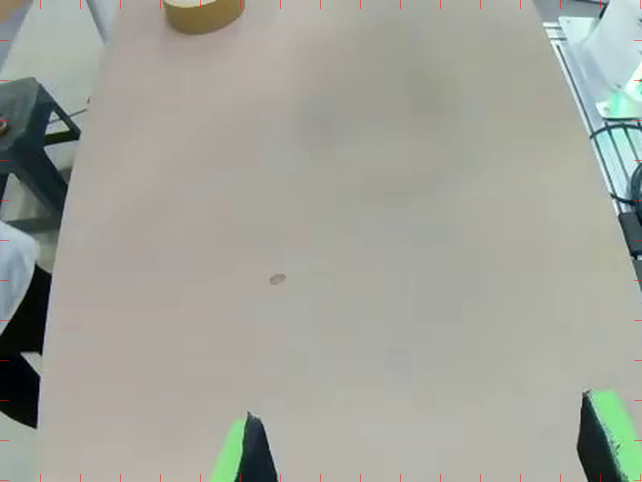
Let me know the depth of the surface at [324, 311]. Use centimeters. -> roughly 51.9 cm
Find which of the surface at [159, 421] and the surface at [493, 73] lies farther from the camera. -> the surface at [493, 73]
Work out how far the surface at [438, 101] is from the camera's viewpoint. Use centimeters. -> roughly 63.2 cm
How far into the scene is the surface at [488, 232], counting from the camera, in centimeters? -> roughly 54.5 cm
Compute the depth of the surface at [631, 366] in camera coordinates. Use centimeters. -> roughly 46.8 cm
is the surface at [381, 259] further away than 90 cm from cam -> no
